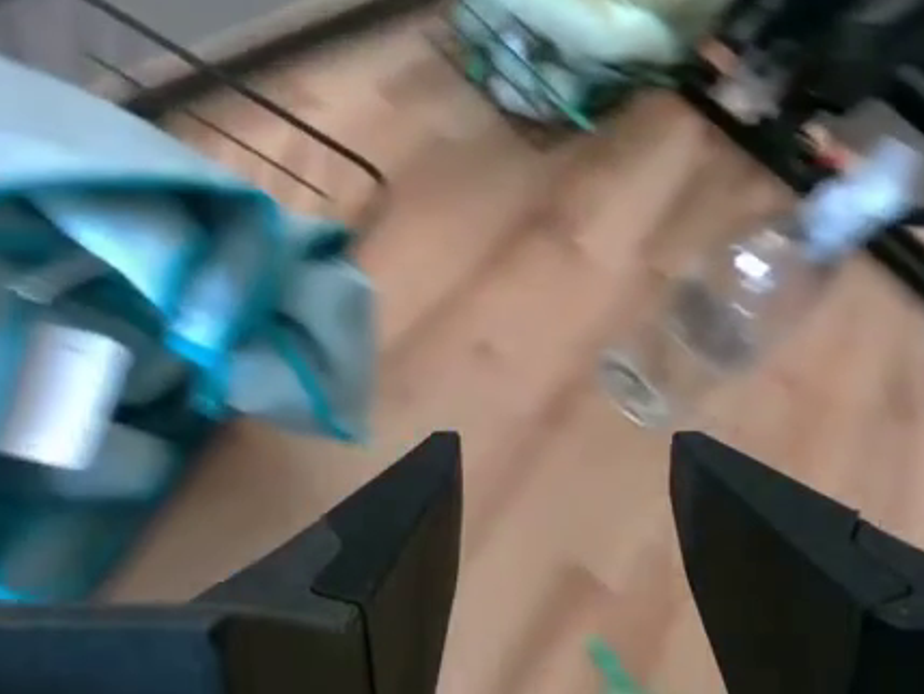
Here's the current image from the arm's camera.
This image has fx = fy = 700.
> Were the white tag seen at <65, 395> and the bottle seen at <746, 292> swapped, would the camera then see the bottle seen at <746, 292> to the right or left of the white tag seen at <65, 395>?
Left.
> Does the bottle seen at <746, 292> lie within pixel columns width / 2 to width?
Yes.
> Were the two exactly the same model, which would appear tinier in this gripper's view, the white tag seen at <65, 395> or the bottle seen at <746, 292>?
The bottle.
